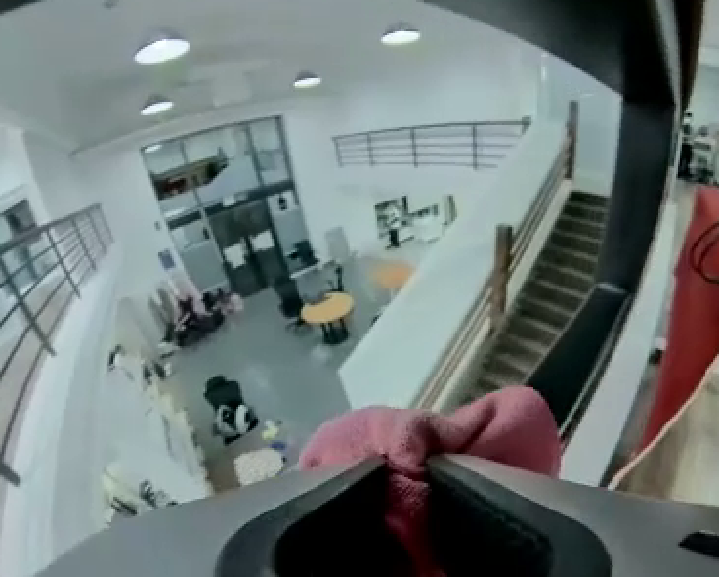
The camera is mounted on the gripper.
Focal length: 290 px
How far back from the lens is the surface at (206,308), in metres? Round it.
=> about 7.40 metres
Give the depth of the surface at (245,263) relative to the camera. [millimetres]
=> about 8209 millimetres
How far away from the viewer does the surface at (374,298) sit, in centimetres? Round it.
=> about 725 centimetres
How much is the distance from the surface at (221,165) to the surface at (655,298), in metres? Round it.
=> about 8.54 metres
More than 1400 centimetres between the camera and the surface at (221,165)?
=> no
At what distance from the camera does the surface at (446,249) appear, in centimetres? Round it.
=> about 255 centimetres
